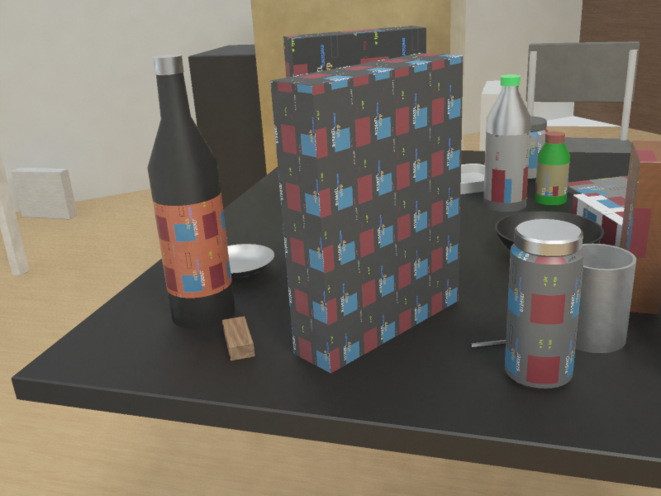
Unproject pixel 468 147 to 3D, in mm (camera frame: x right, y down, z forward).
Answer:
(949, -693, 4643)

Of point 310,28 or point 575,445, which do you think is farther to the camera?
point 310,28

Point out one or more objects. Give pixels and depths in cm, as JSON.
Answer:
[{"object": "bottle", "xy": [188, 208], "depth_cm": 72.3}, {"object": "block", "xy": [238, 338], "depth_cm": 71.8}]

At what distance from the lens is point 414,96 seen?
26.00 inches

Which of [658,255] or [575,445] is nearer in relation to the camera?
[575,445]

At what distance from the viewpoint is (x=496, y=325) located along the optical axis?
0.748m

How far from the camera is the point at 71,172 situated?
12.837 feet

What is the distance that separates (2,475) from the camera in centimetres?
175.9

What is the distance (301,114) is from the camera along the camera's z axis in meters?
0.589

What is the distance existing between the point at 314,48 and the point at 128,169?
3343mm

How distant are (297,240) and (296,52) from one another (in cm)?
37.9

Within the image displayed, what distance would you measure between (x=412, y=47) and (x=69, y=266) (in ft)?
8.160

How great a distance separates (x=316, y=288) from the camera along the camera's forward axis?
0.648 m

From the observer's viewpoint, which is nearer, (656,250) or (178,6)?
(656,250)

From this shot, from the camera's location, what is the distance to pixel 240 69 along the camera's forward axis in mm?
2500

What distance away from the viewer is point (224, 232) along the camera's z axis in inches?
30.23

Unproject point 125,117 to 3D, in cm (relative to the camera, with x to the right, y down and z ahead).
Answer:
(-120.2, -76.2, 394.0)

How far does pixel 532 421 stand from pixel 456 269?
0.775ft
